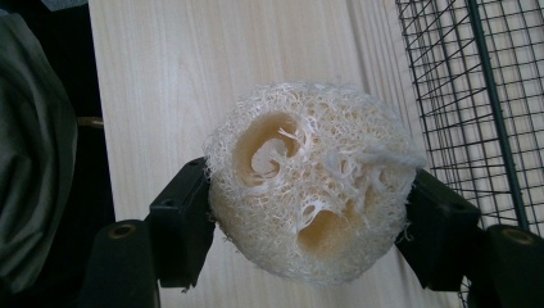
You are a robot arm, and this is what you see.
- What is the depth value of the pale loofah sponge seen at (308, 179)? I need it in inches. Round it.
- That's 3in.
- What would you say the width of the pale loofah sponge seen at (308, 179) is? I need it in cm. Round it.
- 6cm wide.
